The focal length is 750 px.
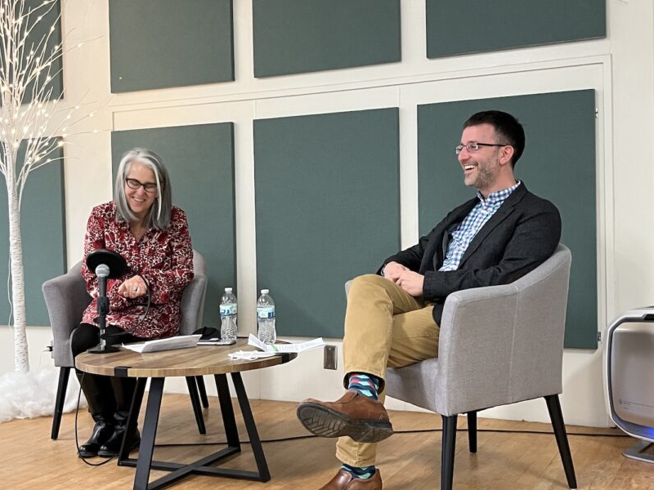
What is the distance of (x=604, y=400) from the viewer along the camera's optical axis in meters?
3.50

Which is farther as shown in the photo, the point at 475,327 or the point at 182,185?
the point at 182,185

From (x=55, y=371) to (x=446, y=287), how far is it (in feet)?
8.10

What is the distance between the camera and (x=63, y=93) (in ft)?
15.4

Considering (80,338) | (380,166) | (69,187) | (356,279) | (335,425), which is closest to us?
(335,425)

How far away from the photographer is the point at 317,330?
13.4 feet

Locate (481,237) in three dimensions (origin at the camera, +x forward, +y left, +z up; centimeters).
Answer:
(281, -58, 3)

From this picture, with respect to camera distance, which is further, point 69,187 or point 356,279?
point 69,187

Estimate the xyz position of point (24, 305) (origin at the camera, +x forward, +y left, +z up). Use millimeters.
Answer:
(4446, 1793, -357)

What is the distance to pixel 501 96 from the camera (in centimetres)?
368

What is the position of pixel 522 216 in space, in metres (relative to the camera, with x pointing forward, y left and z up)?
(2.74, -0.71, 0.11)

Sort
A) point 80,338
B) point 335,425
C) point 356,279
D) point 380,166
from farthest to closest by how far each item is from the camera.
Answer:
1. point 380,166
2. point 80,338
3. point 356,279
4. point 335,425

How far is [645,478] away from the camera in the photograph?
9.13 ft

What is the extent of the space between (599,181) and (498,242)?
1053mm

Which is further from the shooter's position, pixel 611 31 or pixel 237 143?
pixel 237 143

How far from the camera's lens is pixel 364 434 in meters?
2.30

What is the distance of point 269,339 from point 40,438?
1.19 meters

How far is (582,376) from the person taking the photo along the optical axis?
141 inches

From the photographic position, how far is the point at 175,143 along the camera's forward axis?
439 cm

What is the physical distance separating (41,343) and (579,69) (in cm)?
352

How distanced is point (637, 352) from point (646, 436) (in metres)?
0.34

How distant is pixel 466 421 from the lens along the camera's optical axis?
143 inches

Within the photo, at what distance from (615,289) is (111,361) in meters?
2.27
